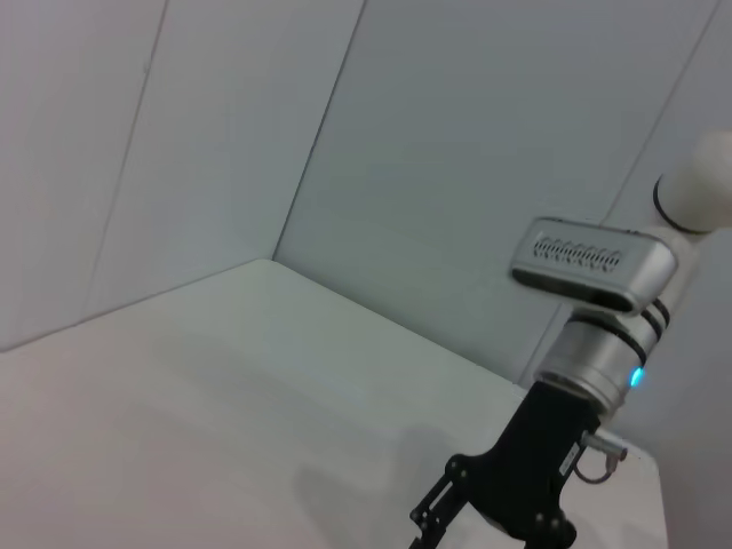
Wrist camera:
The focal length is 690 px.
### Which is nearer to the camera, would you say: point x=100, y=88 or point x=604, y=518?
point x=100, y=88

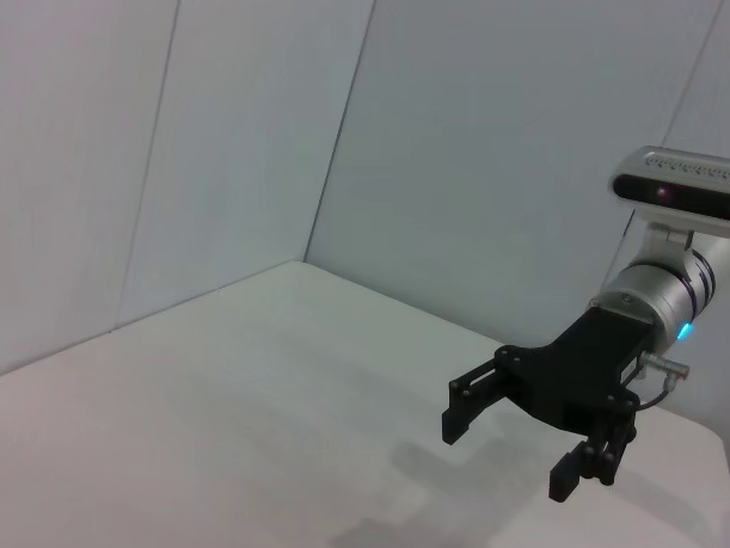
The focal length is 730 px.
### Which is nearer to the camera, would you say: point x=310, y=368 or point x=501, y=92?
point x=310, y=368

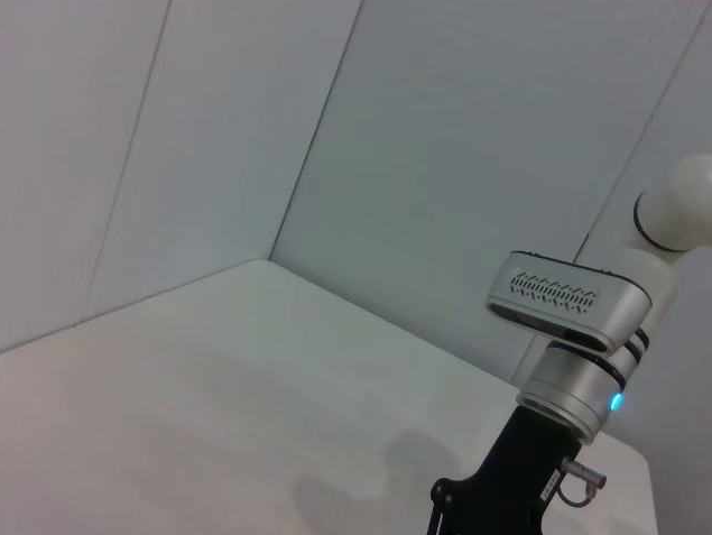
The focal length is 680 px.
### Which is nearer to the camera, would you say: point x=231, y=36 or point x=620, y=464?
point x=231, y=36

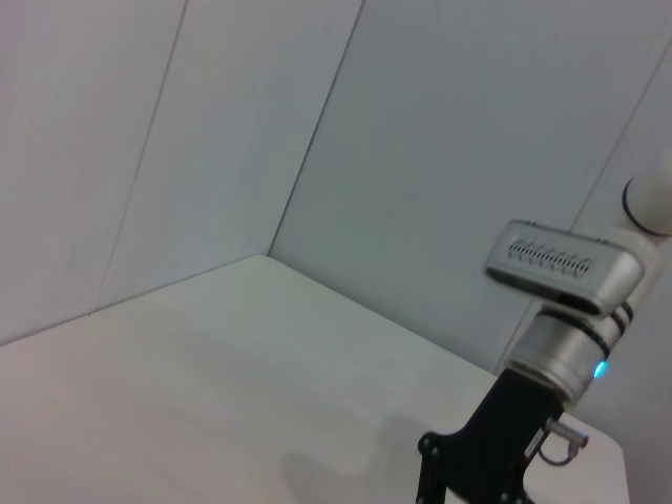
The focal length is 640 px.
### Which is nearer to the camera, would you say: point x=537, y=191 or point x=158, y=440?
point x=158, y=440

